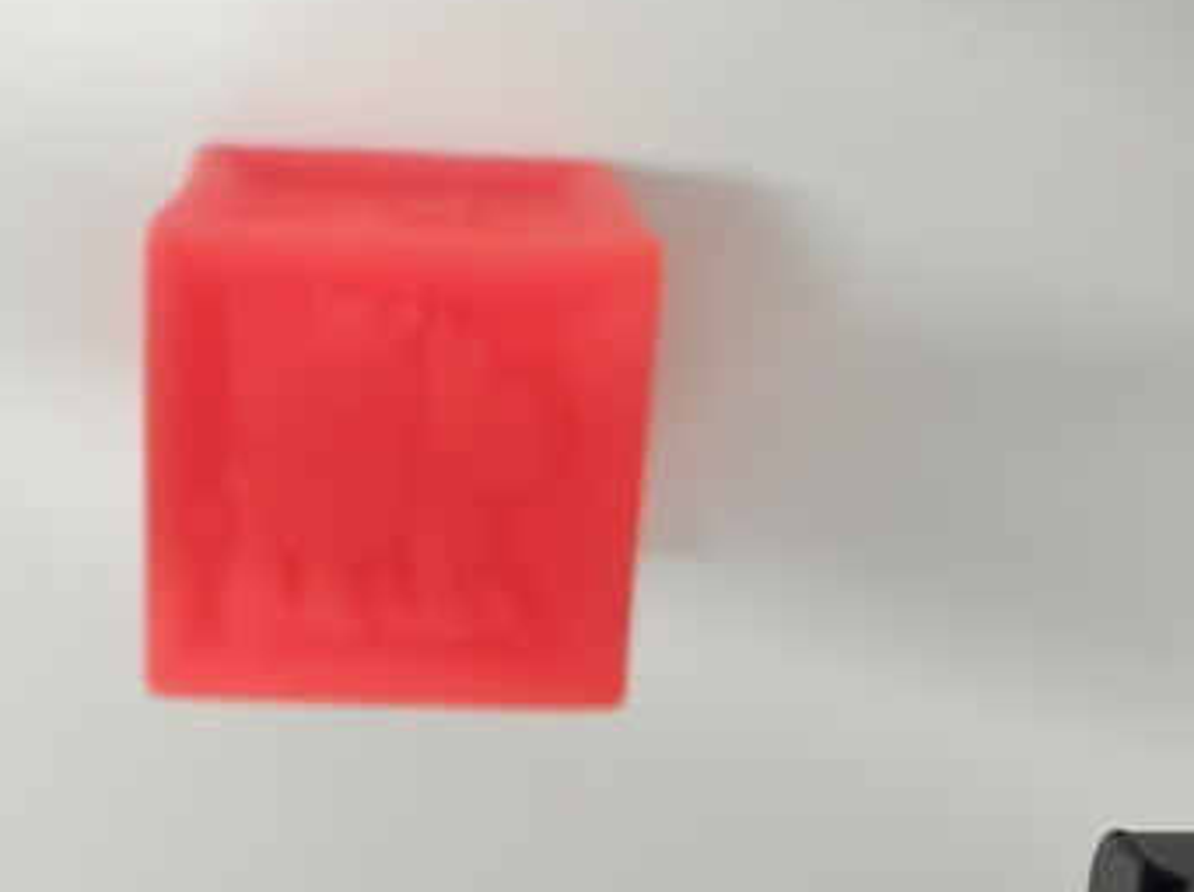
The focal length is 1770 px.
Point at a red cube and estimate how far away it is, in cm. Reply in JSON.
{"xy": [400, 344], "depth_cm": 18.8}
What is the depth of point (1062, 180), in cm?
23.3
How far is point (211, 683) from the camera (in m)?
0.198
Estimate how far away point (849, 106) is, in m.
0.230
